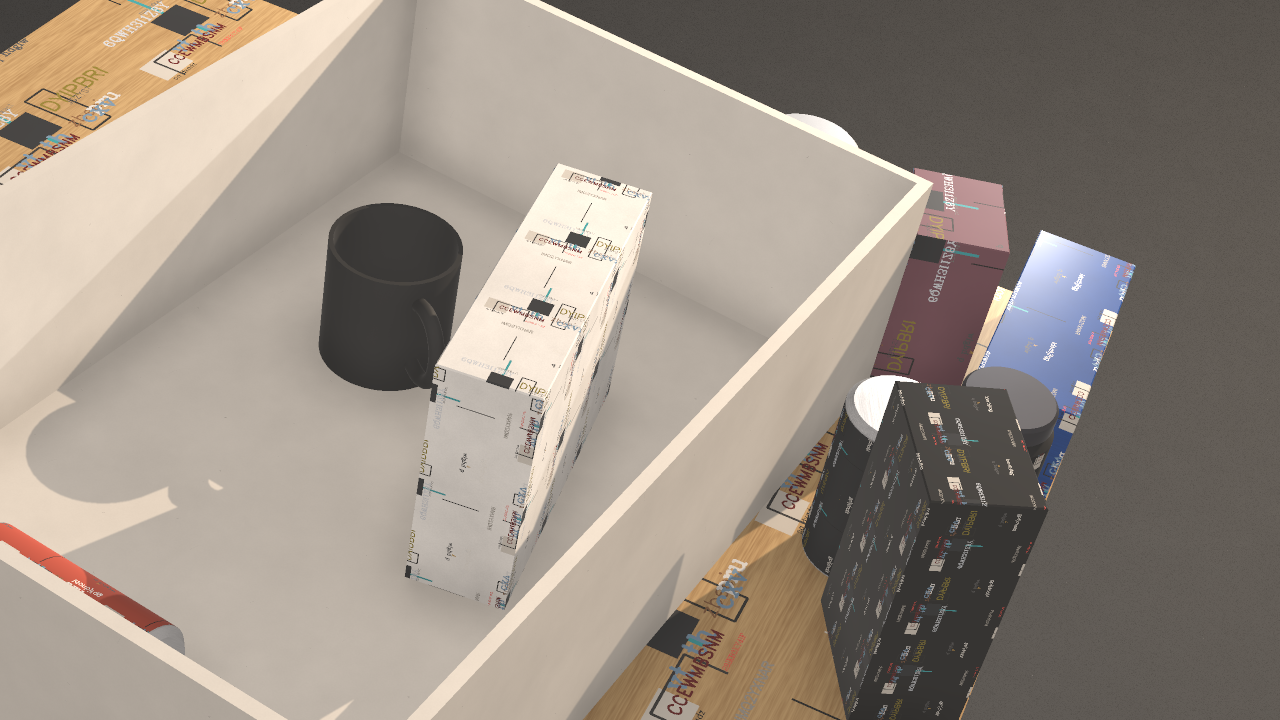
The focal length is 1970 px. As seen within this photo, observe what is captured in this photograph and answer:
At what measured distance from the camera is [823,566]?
1202mm

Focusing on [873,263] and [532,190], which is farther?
[532,190]

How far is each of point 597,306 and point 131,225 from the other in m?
0.30

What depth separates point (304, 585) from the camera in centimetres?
112.6

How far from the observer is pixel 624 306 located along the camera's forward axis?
123.9 centimetres

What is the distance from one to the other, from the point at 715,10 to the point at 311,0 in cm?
67.7

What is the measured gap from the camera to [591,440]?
1.26m

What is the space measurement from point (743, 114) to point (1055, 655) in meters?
1.20

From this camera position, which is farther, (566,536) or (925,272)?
(925,272)

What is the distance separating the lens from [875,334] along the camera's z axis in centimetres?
130.9

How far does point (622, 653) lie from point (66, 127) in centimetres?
61.4

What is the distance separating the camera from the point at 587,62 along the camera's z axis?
1337 millimetres

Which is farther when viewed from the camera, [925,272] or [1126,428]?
[1126,428]

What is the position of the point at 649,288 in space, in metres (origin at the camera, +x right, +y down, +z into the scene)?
(0.007, -0.051, 1.395)

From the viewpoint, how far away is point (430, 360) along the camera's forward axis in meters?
1.21

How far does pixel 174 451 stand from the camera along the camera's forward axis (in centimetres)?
118.9

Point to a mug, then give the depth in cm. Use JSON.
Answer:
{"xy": [383, 314], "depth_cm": 122.3}

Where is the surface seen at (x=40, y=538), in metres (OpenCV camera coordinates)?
(-0.340, 0.101, 1.118)
